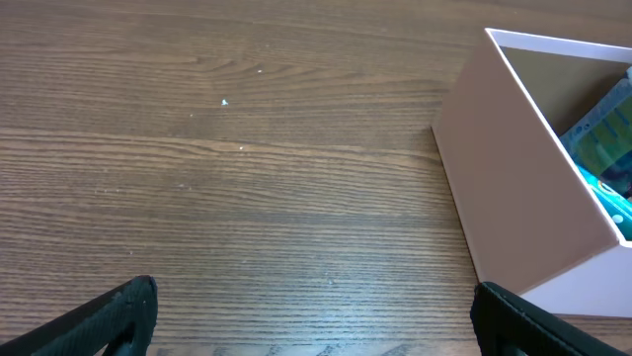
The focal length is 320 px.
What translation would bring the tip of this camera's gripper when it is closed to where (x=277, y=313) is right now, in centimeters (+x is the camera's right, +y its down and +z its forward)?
(-2.4, 5.0, 10.3)

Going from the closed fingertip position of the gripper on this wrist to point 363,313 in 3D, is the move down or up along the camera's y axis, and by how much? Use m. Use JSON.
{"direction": "down", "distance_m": 0.053}

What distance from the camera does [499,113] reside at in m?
0.222

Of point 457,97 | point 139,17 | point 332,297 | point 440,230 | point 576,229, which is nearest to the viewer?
point 576,229

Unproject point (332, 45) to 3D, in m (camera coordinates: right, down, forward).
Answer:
(0.018, -0.165, 0.398)

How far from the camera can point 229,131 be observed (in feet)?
0.937

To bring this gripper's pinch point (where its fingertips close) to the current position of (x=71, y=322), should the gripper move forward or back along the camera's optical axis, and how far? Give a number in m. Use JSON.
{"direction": "back", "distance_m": 0.030}

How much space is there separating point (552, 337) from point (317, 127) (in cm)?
25.8

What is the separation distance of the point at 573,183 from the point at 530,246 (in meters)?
0.044

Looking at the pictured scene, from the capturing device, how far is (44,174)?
0.234 meters

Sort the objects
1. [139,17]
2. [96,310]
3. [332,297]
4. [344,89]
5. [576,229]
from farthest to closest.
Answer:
1. [139,17]
2. [344,89]
3. [332,297]
4. [576,229]
5. [96,310]

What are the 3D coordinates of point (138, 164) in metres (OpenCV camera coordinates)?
(-0.140, -0.011, 0.250)

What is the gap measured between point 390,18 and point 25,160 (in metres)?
0.458

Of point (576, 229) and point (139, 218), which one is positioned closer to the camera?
point (576, 229)

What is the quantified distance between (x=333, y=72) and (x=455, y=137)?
158mm

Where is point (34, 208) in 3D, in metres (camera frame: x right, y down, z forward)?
(-0.194, 0.020, 0.217)

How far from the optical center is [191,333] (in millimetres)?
185

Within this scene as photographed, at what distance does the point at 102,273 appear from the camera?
0.197 metres

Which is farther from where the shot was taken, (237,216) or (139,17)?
(139,17)

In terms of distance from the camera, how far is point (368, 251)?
232 mm

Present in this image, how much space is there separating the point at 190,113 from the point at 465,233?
25.8 centimetres

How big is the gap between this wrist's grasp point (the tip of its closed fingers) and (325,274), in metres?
0.126

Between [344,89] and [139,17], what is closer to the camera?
[344,89]

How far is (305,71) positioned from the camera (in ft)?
1.167

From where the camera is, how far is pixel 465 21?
1.641 feet

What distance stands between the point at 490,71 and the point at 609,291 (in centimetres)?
15.8

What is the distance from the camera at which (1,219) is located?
20.9 centimetres
